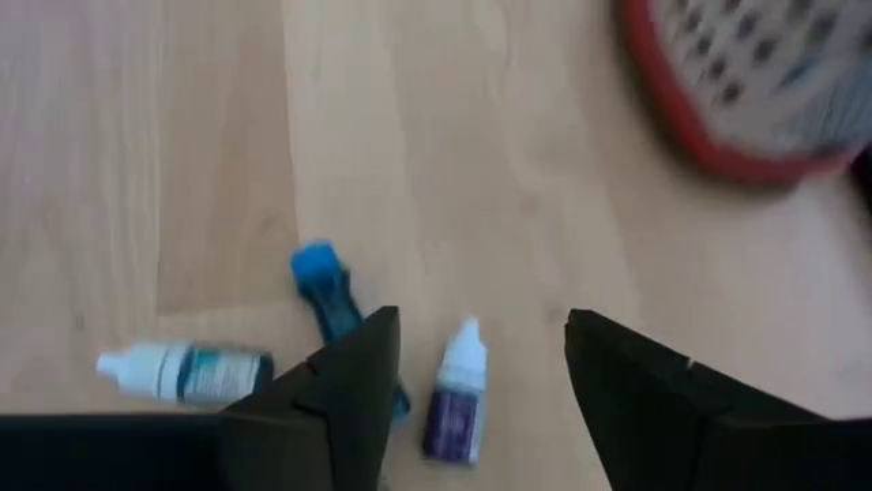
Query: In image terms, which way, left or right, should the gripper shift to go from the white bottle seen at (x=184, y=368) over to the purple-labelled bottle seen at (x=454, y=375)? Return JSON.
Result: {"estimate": "right"}
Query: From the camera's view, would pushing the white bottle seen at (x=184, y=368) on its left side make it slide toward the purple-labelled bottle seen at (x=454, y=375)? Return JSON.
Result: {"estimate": "yes"}
